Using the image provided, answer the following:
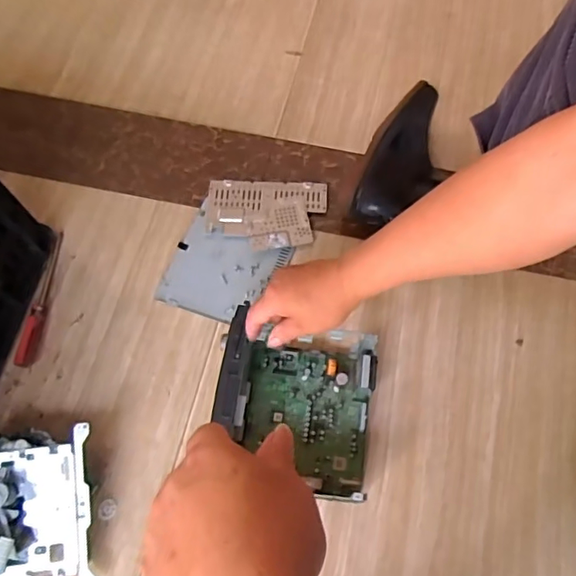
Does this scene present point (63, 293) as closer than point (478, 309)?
No

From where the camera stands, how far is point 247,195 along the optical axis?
0.798 meters

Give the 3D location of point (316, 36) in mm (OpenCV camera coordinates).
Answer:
(54, -459, 941)

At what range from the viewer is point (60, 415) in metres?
0.700

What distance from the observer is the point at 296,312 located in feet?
1.706

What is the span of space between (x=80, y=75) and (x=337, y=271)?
2.293 feet

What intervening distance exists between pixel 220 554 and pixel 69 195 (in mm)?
752

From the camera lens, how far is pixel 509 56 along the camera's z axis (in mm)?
902

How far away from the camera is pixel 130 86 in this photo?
0.919 m

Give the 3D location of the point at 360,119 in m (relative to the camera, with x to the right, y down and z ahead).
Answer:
(0.124, -0.282, 0.853)

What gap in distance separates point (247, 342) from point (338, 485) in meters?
0.203

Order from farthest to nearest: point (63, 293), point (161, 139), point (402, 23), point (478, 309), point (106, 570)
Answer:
1. point (402, 23)
2. point (161, 139)
3. point (63, 293)
4. point (478, 309)
5. point (106, 570)

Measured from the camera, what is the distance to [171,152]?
2.808 feet

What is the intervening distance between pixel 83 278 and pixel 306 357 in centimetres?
35.0

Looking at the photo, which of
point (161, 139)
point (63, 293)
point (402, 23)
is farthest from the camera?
point (402, 23)

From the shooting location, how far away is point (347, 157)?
0.825 m

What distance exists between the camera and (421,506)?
613 millimetres

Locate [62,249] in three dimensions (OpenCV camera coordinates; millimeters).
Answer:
(-328, -58, 805)

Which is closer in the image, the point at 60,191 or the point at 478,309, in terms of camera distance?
the point at 478,309

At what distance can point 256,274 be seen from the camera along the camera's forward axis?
0.755 metres

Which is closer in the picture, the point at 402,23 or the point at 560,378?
the point at 560,378

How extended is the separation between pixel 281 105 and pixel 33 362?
0.531 metres

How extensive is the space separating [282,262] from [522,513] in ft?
1.481
